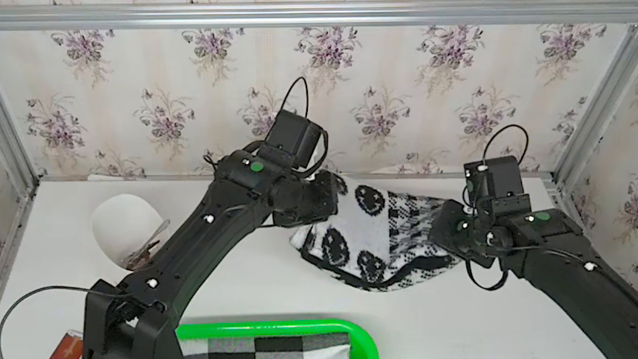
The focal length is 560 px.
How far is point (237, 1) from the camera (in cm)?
97.4
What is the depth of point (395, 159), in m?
1.240
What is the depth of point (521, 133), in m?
1.196
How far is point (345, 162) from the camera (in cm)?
124.9
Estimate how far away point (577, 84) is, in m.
1.098
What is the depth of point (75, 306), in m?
0.563
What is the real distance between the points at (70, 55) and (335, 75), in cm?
50.2
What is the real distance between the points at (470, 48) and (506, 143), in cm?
27.7
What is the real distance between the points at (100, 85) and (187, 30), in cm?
21.2
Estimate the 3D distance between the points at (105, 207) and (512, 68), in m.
0.802
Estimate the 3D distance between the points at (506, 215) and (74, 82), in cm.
83.0
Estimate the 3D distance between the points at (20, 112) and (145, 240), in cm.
41.4
